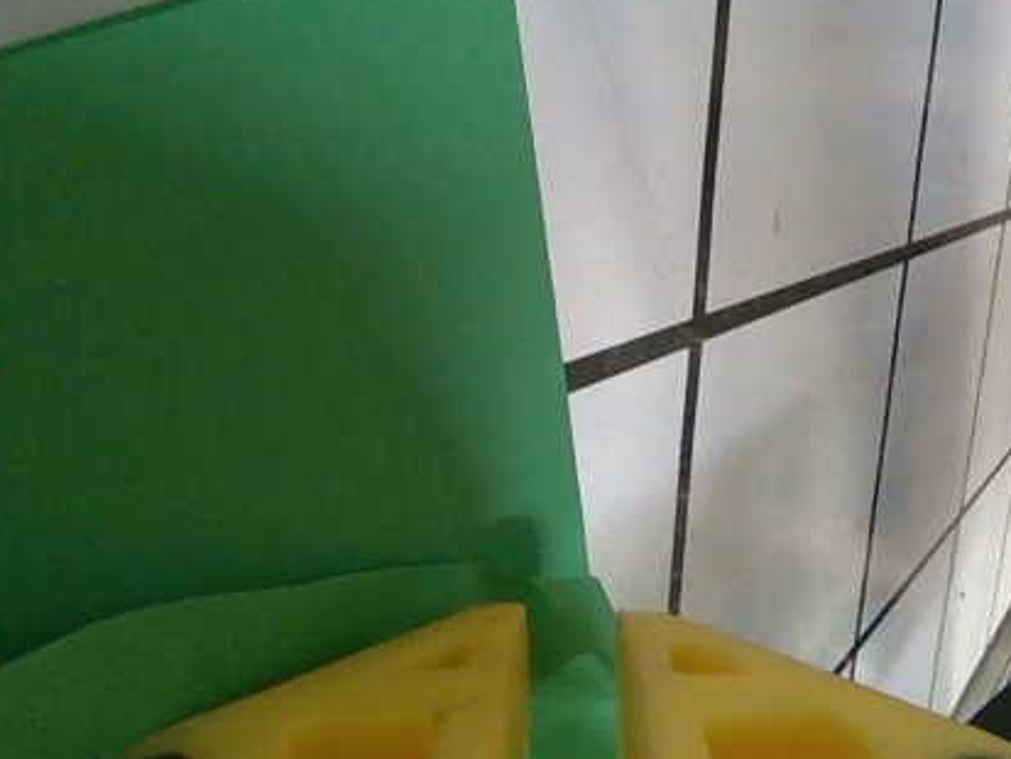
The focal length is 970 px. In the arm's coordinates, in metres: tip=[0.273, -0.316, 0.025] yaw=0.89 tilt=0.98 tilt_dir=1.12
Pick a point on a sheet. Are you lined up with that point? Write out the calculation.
Sheet: pixel (165, 373)
Spot straight below the gripper: (557, 653)
Offset right in the picture ≈ -0.030 m
Offset up in the picture ≈ 0.035 m
Picture right, in the arm's axes = (cos(yaw), sin(yaw)) = (cos(0.89), sin(0.89)) = (0.629, 0.777)
Picture up, in the arm's axes = (-sin(yaw), cos(yaw)) = (-0.777, 0.629)
Move = offset right × picture right + offset up × picture up = -0.030 × (0.629, 0.777) + 0.035 × (-0.777, 0.629) = (-0.046, -0.001) m
New position = tip + move = (0.273, -0.316) + (-0.046, -0.001) = (0.227, -0.317) m
Length of the move = √((-0.046)² + (-0.001)²) = 0.046 m
Lined up (within 0.02 m)? 0.046 ≥ 0.02, so no
